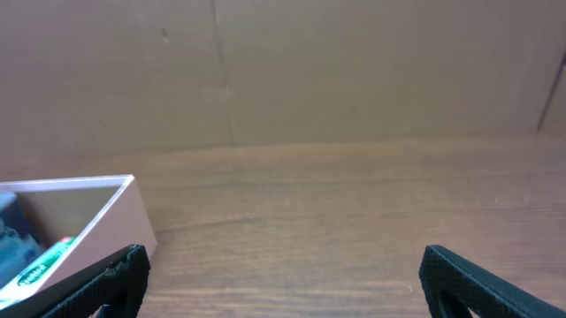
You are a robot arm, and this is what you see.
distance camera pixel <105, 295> 7.6 cm
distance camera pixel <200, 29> 52.7 cm
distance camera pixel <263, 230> 38.2 cm
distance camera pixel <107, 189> 31.3 cm
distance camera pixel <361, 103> 59.6 cm
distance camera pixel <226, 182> 50.4 cm
